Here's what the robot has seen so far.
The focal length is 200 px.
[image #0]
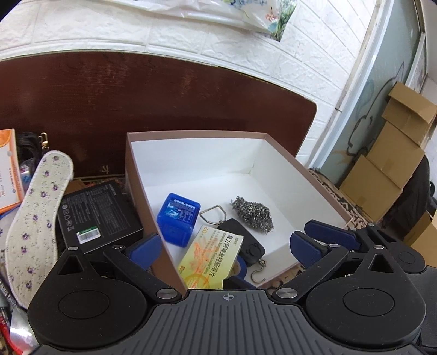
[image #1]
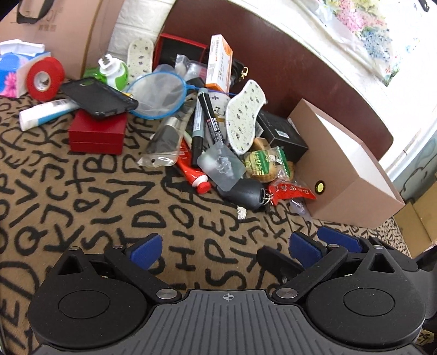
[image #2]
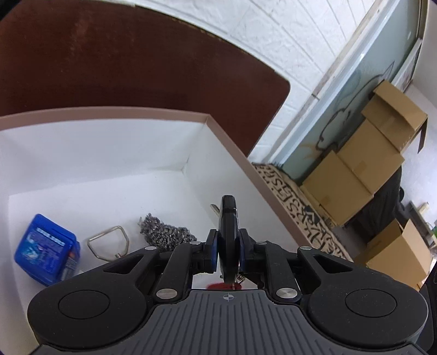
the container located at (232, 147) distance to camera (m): 0.268
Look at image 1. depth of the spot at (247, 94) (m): 0.366
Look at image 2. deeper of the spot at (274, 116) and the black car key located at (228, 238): spot at (274, 116)
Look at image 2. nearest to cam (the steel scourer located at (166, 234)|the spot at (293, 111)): steel scourer located at (166, 234)
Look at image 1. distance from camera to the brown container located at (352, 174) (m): 0.280
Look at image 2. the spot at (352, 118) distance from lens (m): 0.962
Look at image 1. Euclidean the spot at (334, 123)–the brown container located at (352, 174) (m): 0.289
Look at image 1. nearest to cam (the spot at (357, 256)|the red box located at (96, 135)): spot at (357, 256)
